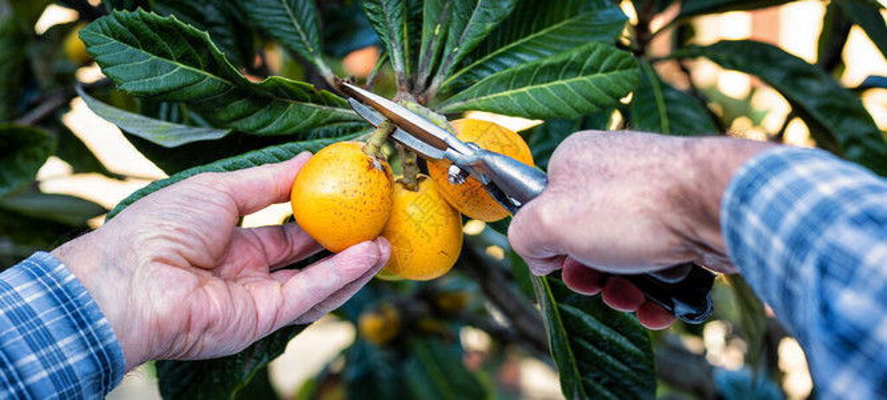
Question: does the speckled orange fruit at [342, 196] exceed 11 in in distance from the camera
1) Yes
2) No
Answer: 1

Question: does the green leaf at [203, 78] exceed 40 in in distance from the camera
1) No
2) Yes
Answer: 1

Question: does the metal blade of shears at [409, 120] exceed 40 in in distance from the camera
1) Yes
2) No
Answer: 2

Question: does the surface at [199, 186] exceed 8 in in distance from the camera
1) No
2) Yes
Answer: 2

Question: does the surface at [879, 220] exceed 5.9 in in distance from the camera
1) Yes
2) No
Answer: 1

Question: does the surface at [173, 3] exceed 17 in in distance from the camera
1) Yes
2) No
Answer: 1

